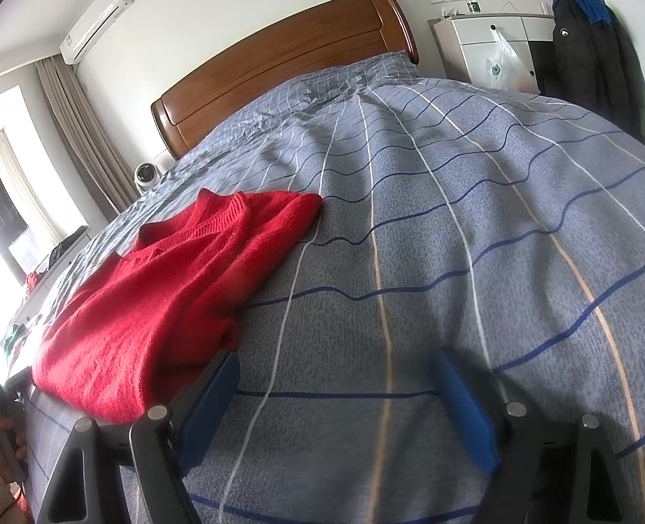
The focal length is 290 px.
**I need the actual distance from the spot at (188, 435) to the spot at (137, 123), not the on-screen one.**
Just about 272.9 cm.

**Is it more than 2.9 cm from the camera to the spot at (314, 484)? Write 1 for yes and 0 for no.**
1

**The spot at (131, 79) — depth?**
It's about 163.6 cm away.

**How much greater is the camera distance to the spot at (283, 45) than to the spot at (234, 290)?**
The spot at (283, 45) is 124.3 cm farther back.

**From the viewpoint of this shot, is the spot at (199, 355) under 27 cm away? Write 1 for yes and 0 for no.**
1

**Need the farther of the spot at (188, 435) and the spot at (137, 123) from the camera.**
The spot at (137, 123) is deeper.

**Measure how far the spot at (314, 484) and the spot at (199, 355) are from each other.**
Roughly 7.9 cm in a straight line.

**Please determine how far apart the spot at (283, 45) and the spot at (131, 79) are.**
I'd say 139.5 cm.

